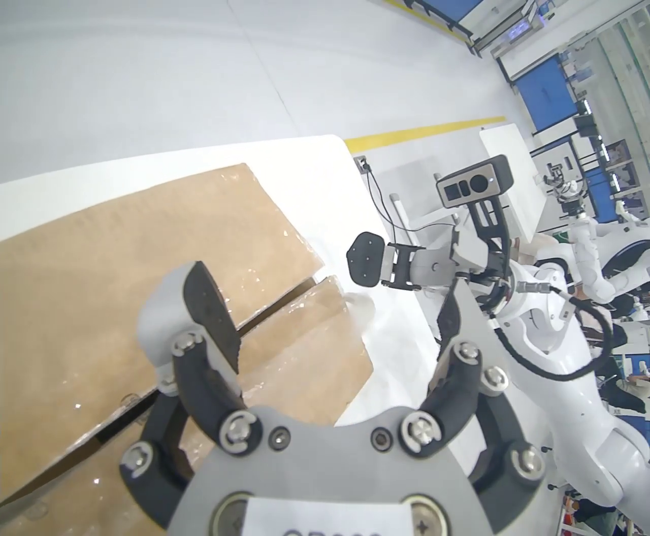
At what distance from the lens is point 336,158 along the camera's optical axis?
1.675 ft

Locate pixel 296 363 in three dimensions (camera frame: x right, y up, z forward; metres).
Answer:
(-0.028, -0.077, 0.195)

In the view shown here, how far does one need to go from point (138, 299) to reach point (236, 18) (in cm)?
188.4

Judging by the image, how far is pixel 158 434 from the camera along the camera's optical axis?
0.230 feet

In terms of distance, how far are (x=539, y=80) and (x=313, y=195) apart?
264.39 inches

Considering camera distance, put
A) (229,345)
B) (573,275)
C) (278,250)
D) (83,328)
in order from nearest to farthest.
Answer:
(229,345) → (83,328) → (278,250) → (573,275)

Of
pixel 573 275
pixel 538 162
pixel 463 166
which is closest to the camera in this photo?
pixel 573 275

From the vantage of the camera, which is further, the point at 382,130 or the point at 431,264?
the point at 382,130

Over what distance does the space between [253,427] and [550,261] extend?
1.92 meters

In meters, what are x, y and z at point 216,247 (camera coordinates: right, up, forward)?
(-0.086, 0.016, 0.181)

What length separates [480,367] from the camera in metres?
0.08

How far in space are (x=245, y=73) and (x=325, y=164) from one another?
3.923ft

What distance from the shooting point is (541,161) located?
6.801ft

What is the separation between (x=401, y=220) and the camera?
169.8 centimetres

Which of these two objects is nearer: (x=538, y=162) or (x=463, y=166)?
(x=538, y=162)

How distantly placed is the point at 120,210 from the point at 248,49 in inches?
65.51

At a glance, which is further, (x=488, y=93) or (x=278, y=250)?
(x=488, y=93)

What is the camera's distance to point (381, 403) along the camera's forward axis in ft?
1.52

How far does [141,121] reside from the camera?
35.20 inches

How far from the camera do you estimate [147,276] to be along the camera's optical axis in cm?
15.6

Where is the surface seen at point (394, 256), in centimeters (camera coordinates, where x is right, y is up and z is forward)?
(6.9, 1.3, 26.6)

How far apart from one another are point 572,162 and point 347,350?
9.041 ft

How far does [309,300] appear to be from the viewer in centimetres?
20.0
